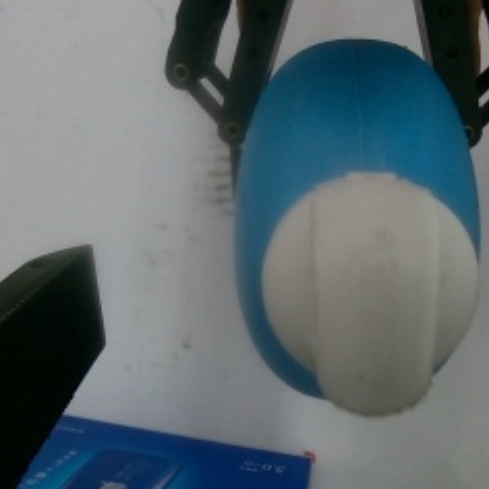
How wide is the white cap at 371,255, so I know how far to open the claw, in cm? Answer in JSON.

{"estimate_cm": 3.5}

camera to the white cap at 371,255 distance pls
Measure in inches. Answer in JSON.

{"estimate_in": 2.6}

